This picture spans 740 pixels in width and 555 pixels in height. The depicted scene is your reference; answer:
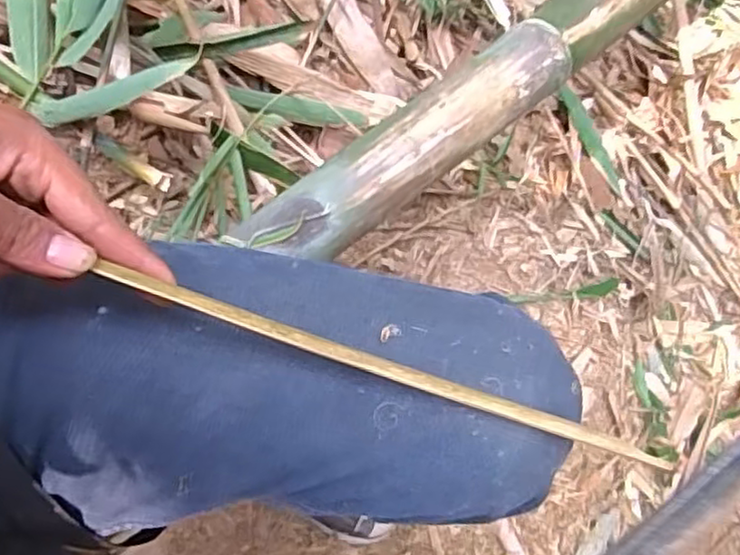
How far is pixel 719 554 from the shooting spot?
127.6 centimetres

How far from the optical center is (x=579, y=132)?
1.327m

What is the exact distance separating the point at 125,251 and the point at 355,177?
325mm

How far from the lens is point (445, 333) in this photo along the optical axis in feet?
1.113

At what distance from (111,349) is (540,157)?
1.069m

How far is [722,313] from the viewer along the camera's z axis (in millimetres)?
1649

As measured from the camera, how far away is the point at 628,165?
1.424 meters

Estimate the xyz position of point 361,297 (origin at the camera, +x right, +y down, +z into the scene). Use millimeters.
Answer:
(-4, 11, 354)

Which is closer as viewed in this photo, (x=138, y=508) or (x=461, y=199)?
(x=138, y=508)

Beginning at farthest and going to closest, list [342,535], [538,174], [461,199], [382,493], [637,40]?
[637,40], [538,174], [461,199], [342,535], [382,493]

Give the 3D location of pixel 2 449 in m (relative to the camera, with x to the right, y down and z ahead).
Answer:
(-0.182, 0.085, 0.343)

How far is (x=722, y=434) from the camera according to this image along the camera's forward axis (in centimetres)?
139.8

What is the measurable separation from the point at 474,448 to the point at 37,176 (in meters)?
0.220

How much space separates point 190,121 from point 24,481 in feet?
1.331

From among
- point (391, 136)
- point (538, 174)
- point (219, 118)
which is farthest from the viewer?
point (538, 174)

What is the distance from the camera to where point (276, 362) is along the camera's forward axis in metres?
0.329

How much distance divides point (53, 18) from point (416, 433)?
54.0cm

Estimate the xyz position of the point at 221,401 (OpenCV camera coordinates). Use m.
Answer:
(-0.071, 0.060, 0.333)

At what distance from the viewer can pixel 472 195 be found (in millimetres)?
1102

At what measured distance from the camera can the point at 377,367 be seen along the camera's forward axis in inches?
11.67

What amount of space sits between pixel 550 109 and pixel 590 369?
0.487 metres

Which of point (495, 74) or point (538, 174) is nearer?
point (495, 74)

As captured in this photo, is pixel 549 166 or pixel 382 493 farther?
pixel 549 166
